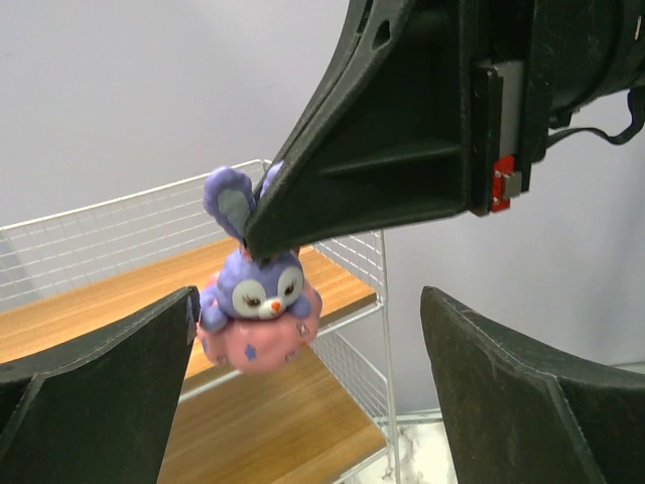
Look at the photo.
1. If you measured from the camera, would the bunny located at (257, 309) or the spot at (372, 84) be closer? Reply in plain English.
Comparing the bunny located at (257, 309) with the spot at (372, 84), the nearer to the camera is the spot at (372, 84).
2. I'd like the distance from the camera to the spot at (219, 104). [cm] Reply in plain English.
Along the camera's viewing axis, the spot at (219, 104) is 52.9 cm out.
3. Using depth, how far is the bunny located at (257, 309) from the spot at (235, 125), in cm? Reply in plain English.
The distance of the bunny located at (257, 309) from the spot at (235, 125) is about 44.7 cm.
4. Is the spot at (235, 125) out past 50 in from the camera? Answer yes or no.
no
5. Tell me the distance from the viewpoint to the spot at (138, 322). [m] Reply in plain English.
The estimated depth of the spot at (138, 322) from the camera is 0.106 m.
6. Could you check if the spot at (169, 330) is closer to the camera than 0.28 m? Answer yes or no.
yes
